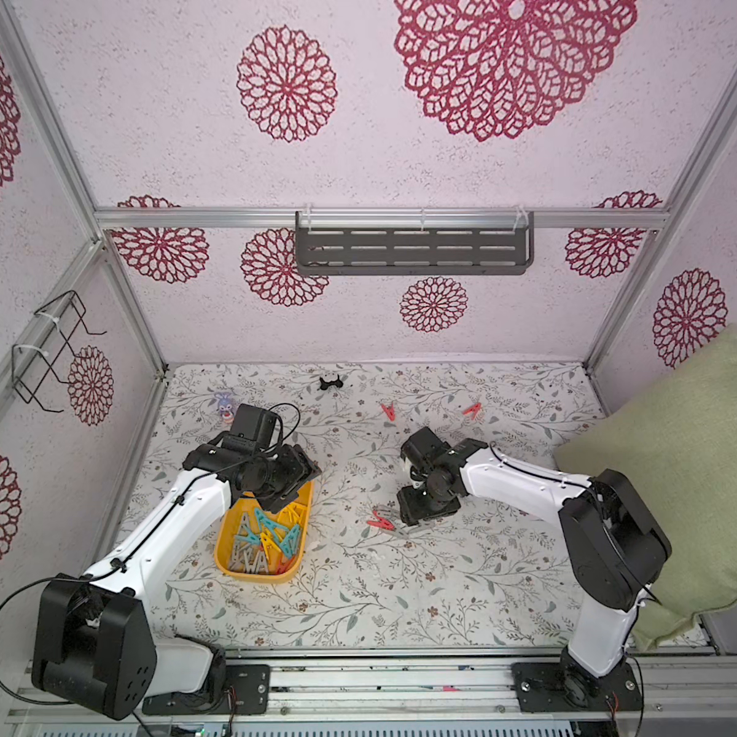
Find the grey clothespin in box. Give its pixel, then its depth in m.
(247, 556), 0.883 m
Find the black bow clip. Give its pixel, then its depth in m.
(338, 382), 1.190 m
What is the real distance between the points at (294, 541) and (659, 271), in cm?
99.1
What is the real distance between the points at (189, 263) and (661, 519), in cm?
106.1
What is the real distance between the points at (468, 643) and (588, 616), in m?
0.277
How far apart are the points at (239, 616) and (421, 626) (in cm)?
33.0
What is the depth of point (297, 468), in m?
0.742
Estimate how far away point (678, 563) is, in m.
0.723
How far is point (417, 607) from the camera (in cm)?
84.6
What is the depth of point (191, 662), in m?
0.610
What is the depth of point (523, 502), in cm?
58.7
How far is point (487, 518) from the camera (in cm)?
95.9
